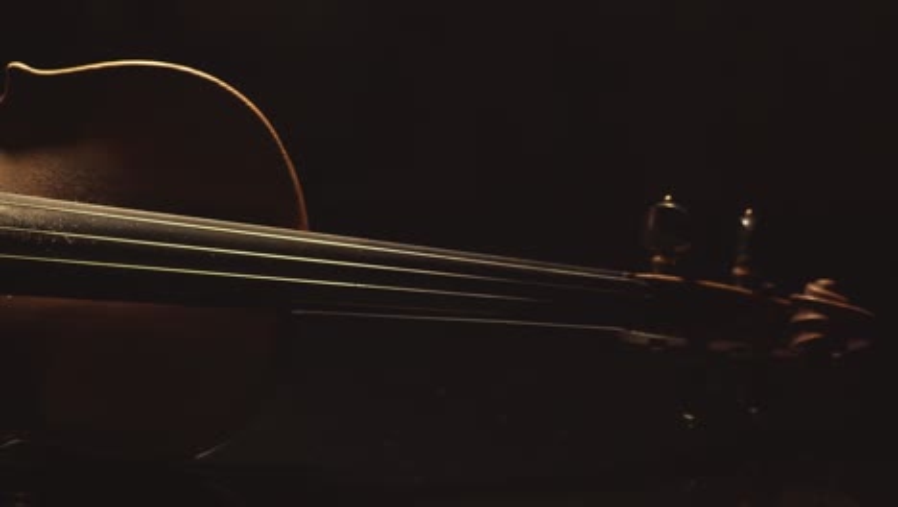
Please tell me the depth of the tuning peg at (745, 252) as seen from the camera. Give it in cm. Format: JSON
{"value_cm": 53.2}

